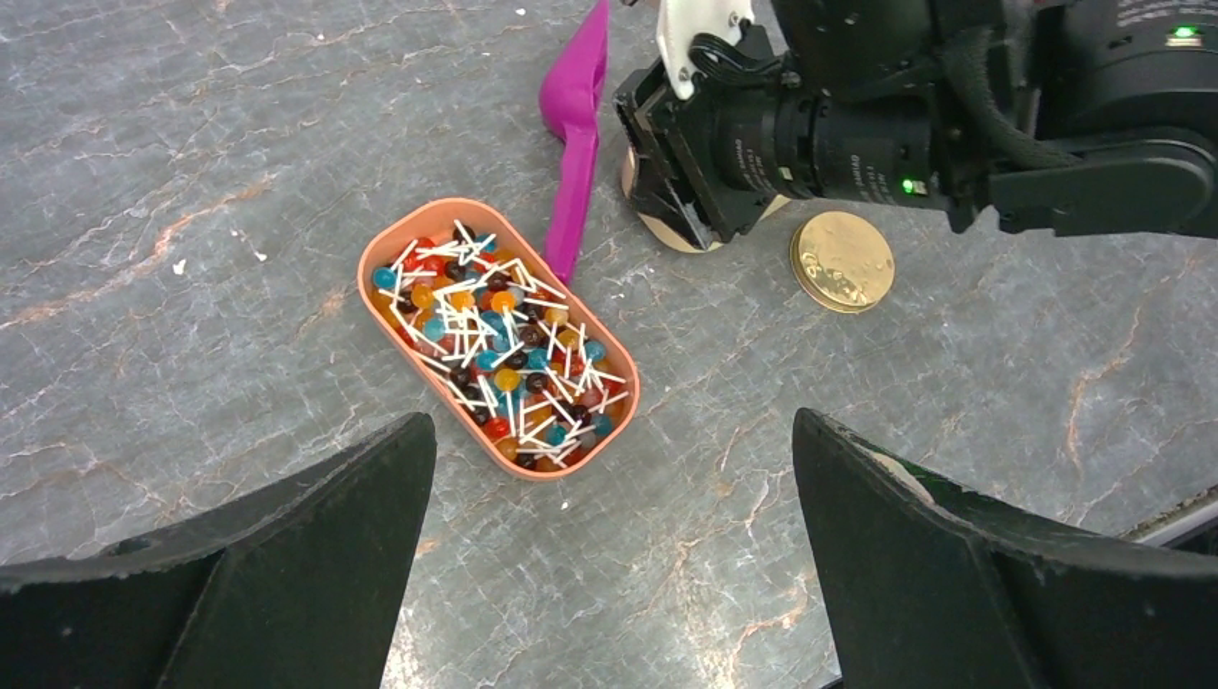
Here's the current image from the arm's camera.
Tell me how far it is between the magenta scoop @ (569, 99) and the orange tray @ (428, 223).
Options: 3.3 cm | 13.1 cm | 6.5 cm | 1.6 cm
13.1 cm
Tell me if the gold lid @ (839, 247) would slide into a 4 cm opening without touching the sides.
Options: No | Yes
No
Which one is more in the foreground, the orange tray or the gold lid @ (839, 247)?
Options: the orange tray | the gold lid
the orange tray
